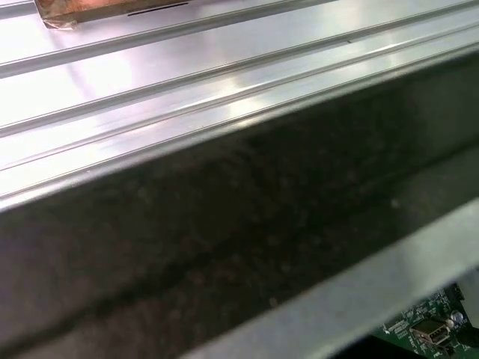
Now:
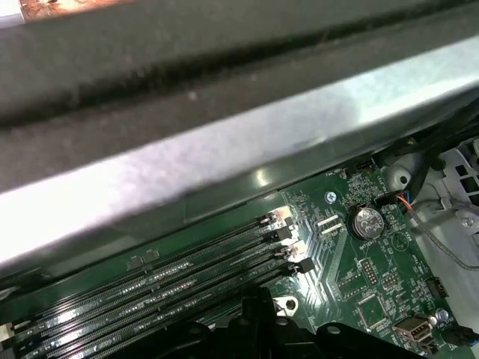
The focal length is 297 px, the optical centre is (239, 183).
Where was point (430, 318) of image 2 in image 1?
[448, 321]
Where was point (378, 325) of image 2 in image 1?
[396, 327]
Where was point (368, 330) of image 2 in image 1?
[387, 332]
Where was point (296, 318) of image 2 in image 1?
hidden
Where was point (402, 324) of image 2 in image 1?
[419, 327]
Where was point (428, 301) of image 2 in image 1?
[444, 304]
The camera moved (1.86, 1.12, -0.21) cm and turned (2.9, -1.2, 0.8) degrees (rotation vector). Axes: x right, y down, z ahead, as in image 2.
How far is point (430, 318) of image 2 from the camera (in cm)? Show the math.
Match in image 1: (448, 321)
Lens distortion: small
Without the rotation = (448, 321) rotated by (-2.9, 1.2, -0.8) degrees = (465, 339)
Parallax in x = 465 - 430 = 35 px
Pixels from centre = 465 - 239 = 226 px
Depth = (focal length × move right - pixels from centre × move ahead) / parallax = (297 × 1.86 - 226 × (-0.21)) / 35 = (552.42 - (-47.46)) / 35 = 599.88 / 35 = 17.1 cm
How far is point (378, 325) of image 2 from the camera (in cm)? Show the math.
Match in image 1: (396, 327)
Lens distortion: small
Without the rotation = (396, 327) rotated by (-2.9, 1.2, -0.8) degrees = (411, 346)
Parallax in x = 411 - 378 = 33 px
Pixels from centre = 411 - 239 = 172 px
Depth = (focal length × move right - pixels from centre × move ahead) / parallax = (297 × 1.86 - 172 × (-0.21)) / 33 = (552.42 - (-36.12)) / 33 = 588.54 / 33 = 17.8 cm
